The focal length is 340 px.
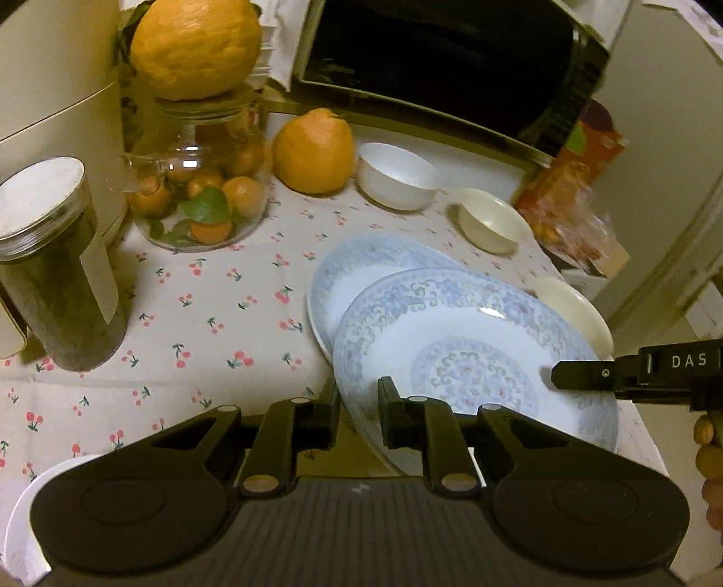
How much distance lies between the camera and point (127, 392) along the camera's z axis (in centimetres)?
17.0

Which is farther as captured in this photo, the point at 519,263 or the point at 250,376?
the point at 519,263

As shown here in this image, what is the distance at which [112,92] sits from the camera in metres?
0.153

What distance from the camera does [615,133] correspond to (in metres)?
0.521

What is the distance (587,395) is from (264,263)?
263mm

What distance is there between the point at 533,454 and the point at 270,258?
25.6 centimetres

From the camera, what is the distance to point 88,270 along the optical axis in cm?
13.6

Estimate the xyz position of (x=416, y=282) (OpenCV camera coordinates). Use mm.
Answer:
(38, -16, 214)

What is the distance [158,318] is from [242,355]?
0.232 feet

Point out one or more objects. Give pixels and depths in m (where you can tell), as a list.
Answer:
- blue-patterned plate (474, 361): 0.193 m
- plain white plate (18, 511)
- larger cream bowl (574, 310): 0.340 m
- matching plate (361, 265): 0.293 m
- white bowl (397, 176)
- microwave (442, 58): 0.307 m

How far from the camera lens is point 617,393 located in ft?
0.511

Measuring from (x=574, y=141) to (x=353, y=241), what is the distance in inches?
21.06

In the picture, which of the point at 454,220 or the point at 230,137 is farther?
the point at 454,220

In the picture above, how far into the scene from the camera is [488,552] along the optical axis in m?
0.040

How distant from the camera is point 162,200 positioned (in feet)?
0.775

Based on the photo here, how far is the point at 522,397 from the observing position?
17.8 centimetres

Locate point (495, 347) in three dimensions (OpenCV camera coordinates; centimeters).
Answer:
(8.9, 2.6, 20.3)

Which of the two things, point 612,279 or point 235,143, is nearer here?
point 235,143
